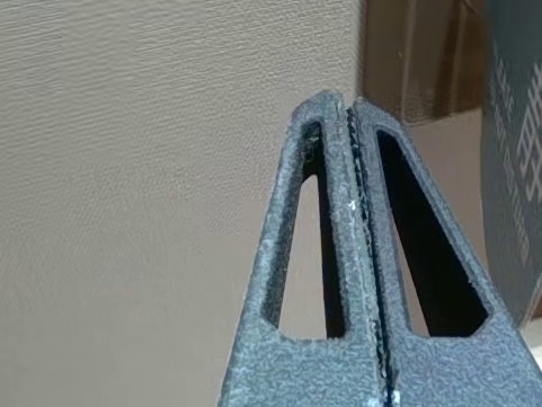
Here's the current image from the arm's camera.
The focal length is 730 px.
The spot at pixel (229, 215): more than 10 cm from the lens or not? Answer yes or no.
yes

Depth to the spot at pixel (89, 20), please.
approximately 19.9 cm

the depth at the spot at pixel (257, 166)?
approximately 25.3 cm

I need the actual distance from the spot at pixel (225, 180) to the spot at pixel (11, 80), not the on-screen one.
approximately 8.0 cm

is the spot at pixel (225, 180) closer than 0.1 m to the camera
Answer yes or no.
no

